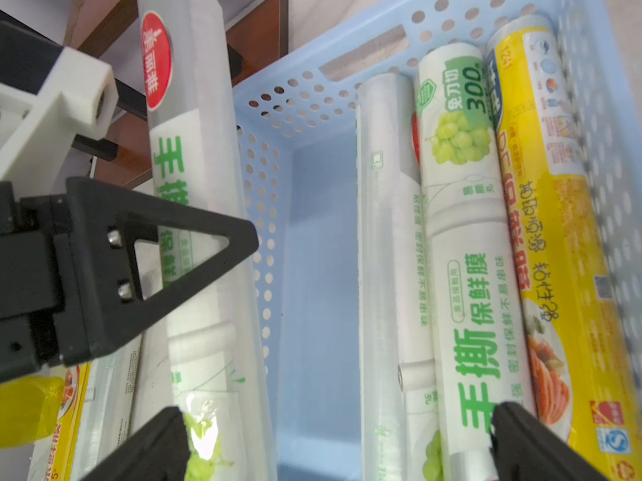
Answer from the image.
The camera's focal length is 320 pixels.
<question>Would you say the yellow roll @ [568, 266] lies more than 400 millimetres from where the camera is? Yes or no?</question>
<answer>No</answer>
<question>Range to the grape-printed roll @ [464, 256]?</question>
<answer>About 175 millimetres</answer>
<question>What distance is there between the grape-printed roll @ [464, 256] and the yellow roll @ [568, 266]?</question>
<answer>About 48 millimetres</answer>
<question>Let me know the depth of pixel [394, 281].</question>
<answer>About 202 millimetres</answer>
<question>please estimate depth for pixel [465, 479]</question>
<answer>About 151 millimetres</answer>
